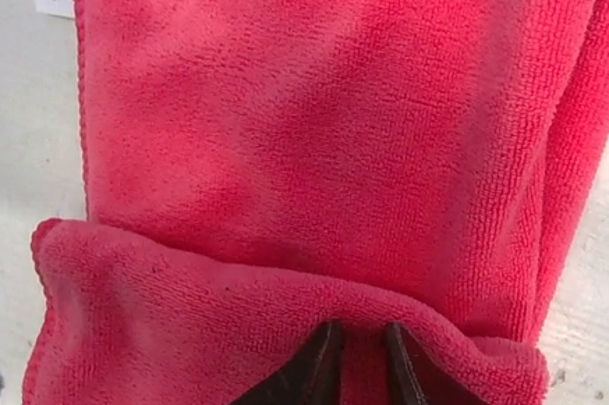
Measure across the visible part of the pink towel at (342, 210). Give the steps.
Physical size ≈ 14.7 cm
Endpoints: (85, 180), (570, 237)
Size in pixels = √((570 − 85)² + (237 − 180)²) = 488 px
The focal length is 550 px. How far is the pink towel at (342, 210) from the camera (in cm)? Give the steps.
Distance from the camera = focal length × physical size / size in pixels = 550 × 14.7 / 488 = 16.6 cm
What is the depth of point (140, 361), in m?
0.160
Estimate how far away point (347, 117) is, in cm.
15.1
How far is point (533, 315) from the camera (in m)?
0.160
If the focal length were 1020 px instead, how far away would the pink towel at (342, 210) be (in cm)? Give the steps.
Distance from the camera = focal length × physical size / size in pixels = 1020 × 14.7 / 488 = 30.7 cm
